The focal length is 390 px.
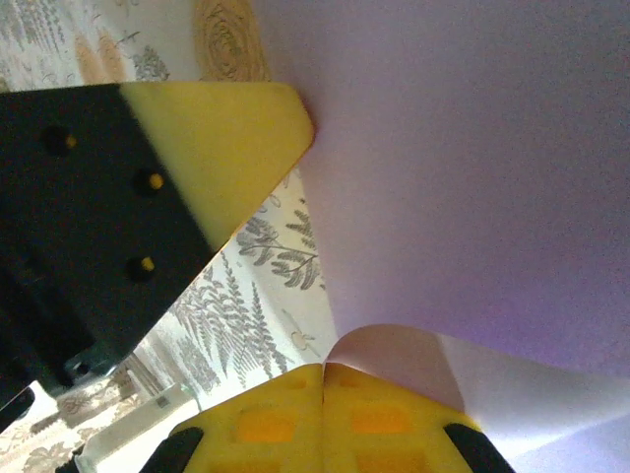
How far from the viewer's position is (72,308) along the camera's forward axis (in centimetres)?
7.7

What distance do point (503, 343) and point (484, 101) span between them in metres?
0.050

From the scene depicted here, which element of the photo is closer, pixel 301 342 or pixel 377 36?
pixel 377 36

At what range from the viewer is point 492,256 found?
0.075 m

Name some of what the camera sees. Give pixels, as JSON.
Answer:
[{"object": "sheet", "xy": [394, 350]}]

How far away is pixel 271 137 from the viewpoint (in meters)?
0.086

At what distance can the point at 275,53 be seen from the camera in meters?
0.099

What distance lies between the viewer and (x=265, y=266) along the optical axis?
0.481ft

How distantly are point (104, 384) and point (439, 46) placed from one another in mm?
754

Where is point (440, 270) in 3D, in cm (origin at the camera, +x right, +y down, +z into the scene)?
(2.7, 0.8, 8.6)

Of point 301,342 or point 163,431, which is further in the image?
point 163,431

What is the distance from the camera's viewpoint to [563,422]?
7.7cm

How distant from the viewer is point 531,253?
0.069 meters

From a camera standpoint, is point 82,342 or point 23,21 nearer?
point 82,342

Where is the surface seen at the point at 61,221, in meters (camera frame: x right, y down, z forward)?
(-0.048, -0.003, 0.072)

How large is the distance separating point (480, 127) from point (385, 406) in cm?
5.3

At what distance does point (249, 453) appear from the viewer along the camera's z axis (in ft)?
0.191

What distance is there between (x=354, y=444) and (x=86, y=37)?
23.2cm
